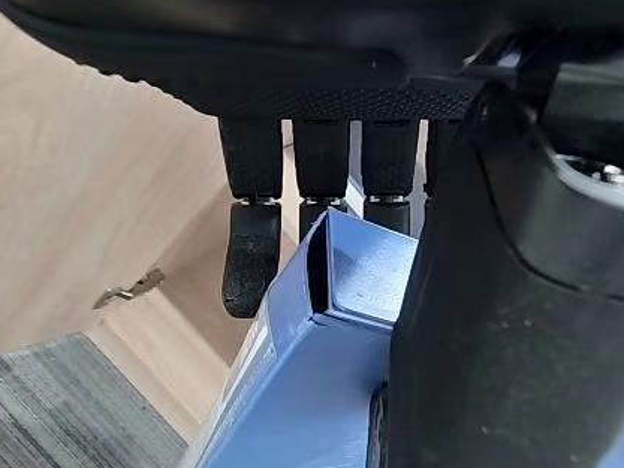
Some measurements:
**Question:** Could you estimate how far point (323, 390) is from the camera? No need to be exact.
**Answer:** The z-distance from the camera to point (323, 390) is 103mm.

**Question:** Does point (419, 256) lie farther from the camera than point (292, 443)? Return a boolean.
**Answer:** False

**Question:** Can you tell how far point (193, 18) is from the camera? No need to be exact.
**Answer:** The camera sees point (193, 18) at a depth of 52mm.

**Question:** what depth is point (171, 296) at
No need to be exact.
**Answer:** From where the picture was taken, point (171, 296) is about 639mm away.

**Question:** What's the camera depth reading for point (309, 398)? No need to be exact.
**Answer:** From the lens, point (309, 398) is about 106mm away.

**Question:** is the camera less than 90mm away from point (515, 88)
Return a boolean.
**Answer:** True

